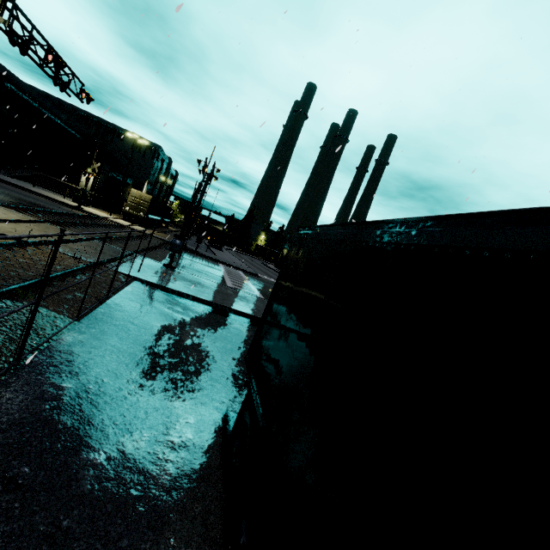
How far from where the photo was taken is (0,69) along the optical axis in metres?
28.1

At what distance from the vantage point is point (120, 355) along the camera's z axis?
5.69 m

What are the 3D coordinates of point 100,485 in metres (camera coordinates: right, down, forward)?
(-2.06, 2.49, 3.25)

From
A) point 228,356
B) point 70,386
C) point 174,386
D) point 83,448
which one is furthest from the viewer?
point 228,356

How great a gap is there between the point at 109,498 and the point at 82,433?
92 centimetres

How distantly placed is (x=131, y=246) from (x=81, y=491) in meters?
17.9

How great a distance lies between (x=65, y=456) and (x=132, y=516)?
1.05 meters

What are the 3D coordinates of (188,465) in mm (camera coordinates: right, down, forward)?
(-1267, 2793, 4035)

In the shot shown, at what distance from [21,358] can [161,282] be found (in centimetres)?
775

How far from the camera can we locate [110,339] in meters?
5.97

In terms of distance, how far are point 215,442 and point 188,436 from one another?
0.46 meters

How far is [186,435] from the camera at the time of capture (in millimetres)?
4582

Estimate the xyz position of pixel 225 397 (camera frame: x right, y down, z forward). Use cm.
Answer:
(-110, 272, 612)

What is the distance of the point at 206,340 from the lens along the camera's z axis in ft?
28.9

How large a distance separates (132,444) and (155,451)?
1.14 feet

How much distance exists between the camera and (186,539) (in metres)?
3.09

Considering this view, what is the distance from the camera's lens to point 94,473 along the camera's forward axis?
332cm

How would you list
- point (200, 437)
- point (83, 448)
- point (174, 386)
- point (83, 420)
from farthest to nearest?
point (174, 386)
point (200, 437)
point (83, 420)
point (83, 448)

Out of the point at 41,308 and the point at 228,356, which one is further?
the point at 228,356

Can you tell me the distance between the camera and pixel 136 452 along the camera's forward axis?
3.91m

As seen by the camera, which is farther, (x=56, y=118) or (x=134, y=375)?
(x=56, y=118)

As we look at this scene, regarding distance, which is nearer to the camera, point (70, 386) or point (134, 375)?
point (70, 386)

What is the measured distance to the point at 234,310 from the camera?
1233 centimetres
